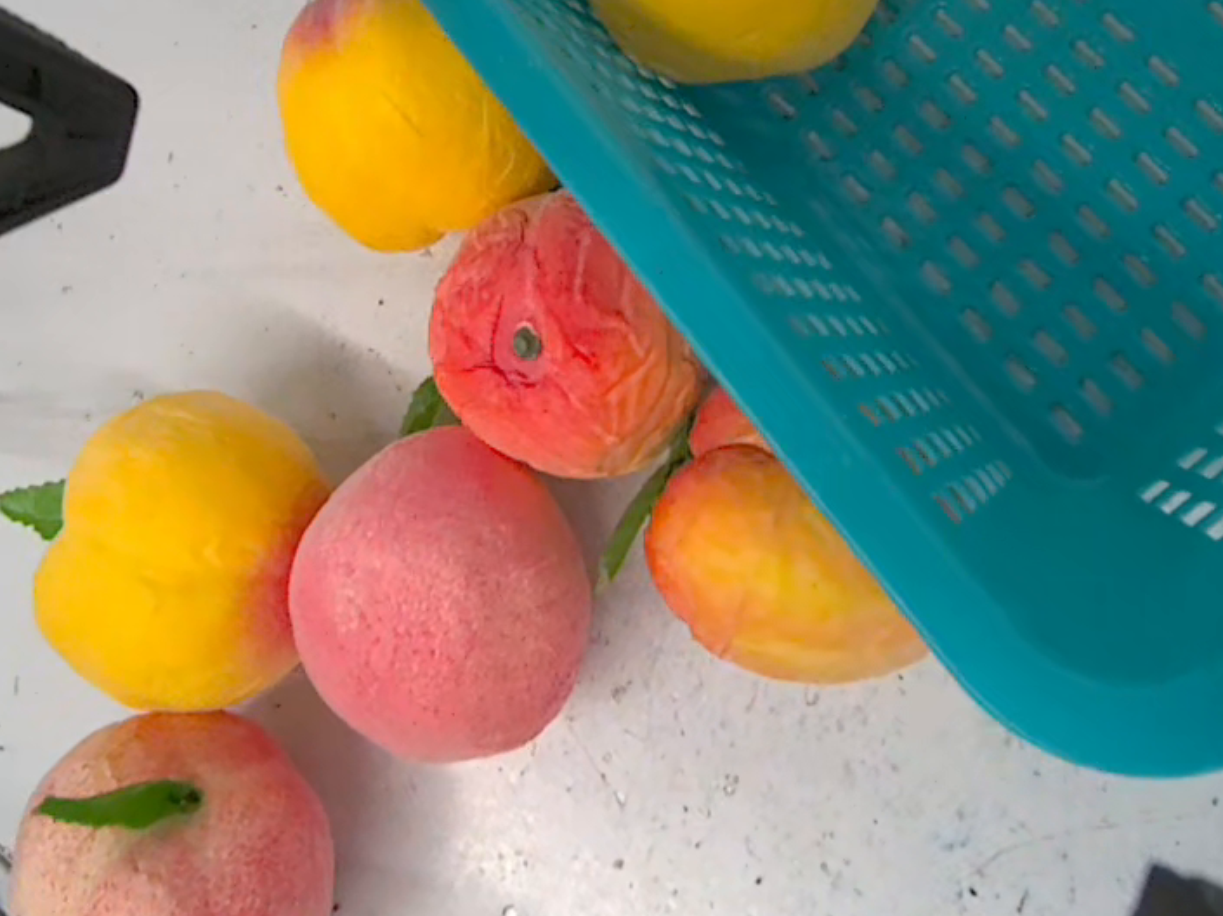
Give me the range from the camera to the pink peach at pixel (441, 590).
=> approximately 26.5 centimeters
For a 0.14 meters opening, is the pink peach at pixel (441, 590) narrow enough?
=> yes
